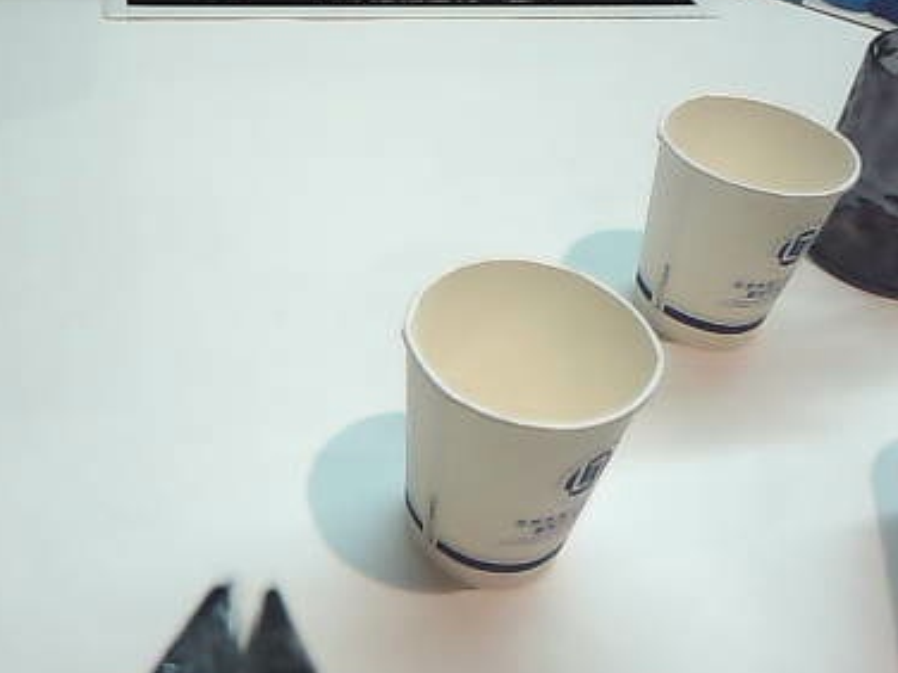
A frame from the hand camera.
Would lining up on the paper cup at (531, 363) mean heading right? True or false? True.
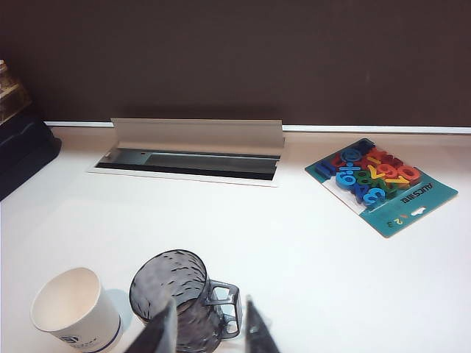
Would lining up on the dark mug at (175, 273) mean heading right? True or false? False.
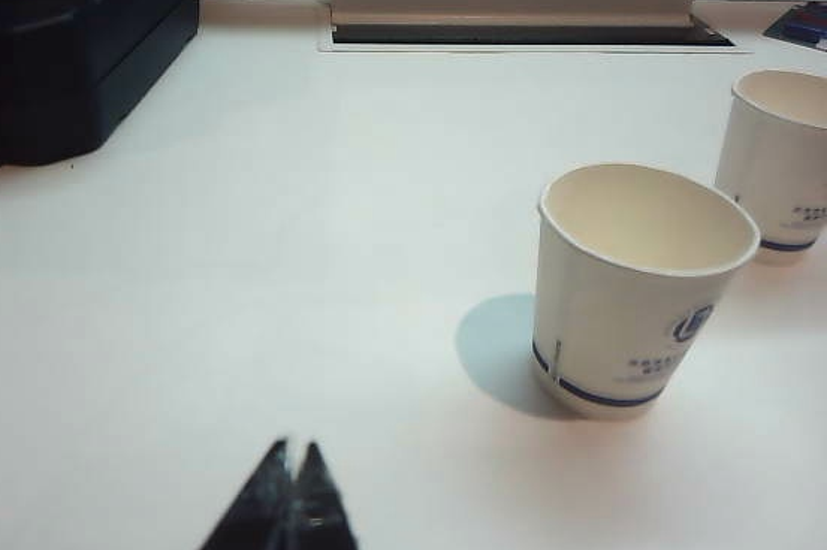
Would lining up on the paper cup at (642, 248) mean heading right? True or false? True.
